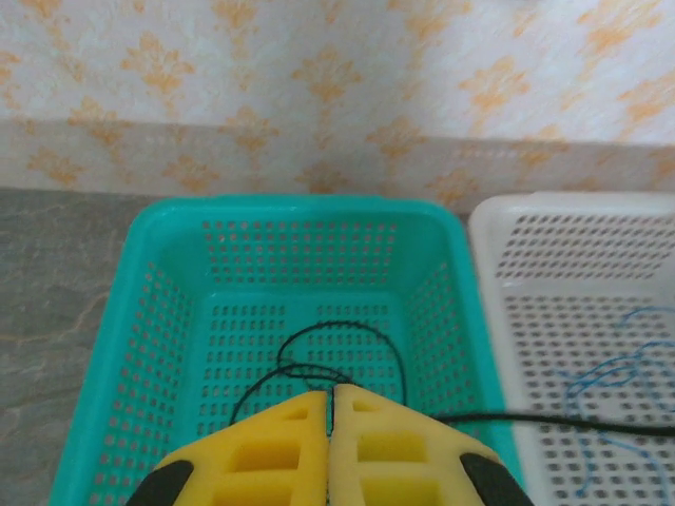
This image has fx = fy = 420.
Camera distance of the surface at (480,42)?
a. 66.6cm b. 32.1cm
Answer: b. 32.1cm
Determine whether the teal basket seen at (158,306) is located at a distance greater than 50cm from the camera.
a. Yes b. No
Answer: b. No
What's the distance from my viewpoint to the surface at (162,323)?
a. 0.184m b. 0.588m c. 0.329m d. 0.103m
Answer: c. 0.329m
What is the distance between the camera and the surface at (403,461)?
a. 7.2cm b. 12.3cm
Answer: a. 7.2cm
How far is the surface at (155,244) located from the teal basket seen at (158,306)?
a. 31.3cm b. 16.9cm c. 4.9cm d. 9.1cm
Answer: c. 4.9cm
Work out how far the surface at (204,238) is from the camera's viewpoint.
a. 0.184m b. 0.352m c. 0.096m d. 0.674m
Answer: b. 0.352m
